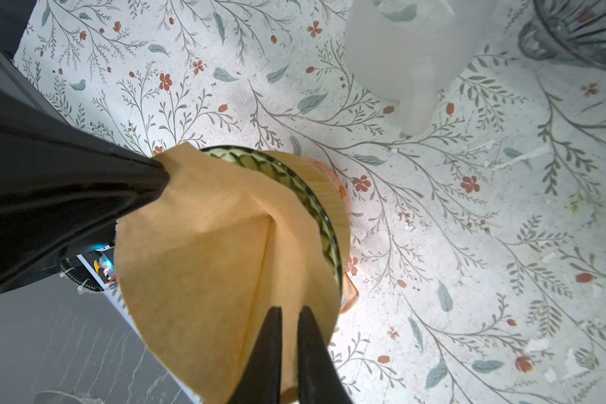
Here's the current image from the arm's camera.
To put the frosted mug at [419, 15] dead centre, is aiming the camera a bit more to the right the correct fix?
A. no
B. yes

B.

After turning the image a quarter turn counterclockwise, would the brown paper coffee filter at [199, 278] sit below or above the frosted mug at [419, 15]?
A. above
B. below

B.

